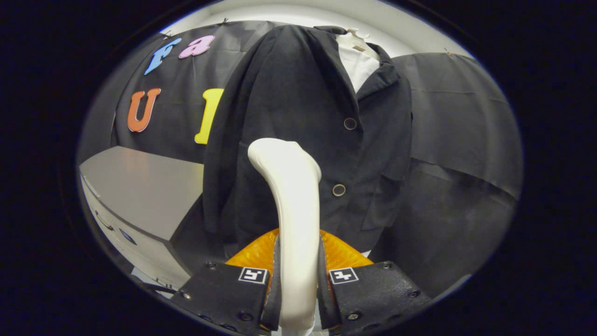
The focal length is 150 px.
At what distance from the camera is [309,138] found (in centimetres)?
21.8

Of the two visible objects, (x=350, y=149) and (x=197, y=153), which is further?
(x=197, y=153)

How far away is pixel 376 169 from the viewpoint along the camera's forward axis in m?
0.261

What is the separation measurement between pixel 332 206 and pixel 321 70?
0.266 metres

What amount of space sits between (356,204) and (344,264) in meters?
0.200

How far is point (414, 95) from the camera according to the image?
471 millimetres

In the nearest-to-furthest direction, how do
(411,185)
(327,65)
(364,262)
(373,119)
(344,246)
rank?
(364,262)
(344,246)
(327,65)
(373,119)
(411,185)

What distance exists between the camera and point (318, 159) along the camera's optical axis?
8.93 inches

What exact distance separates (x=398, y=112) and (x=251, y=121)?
0.982 ft

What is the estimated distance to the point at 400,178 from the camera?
0.282 metres

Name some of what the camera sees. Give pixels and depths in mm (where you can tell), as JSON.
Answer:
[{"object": "white garment steamer", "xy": [291, 205]}, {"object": "black jacket", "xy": [298, 102], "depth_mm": 204}, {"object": "grey cabinet", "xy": [144, 186]}, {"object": "white hanger", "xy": [355, 36]}]

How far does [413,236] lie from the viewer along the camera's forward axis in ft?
1.387

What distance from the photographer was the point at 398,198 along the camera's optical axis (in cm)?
29.2

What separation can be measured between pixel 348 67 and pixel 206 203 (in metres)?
0.400

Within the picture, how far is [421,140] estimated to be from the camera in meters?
0.465

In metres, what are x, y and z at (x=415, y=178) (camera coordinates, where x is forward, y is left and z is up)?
(0.491, -0.465, -0.035)

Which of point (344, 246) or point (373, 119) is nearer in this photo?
point (344, 246)

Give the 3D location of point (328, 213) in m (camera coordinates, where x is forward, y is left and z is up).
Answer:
(0.247, -0.044, -0.083)
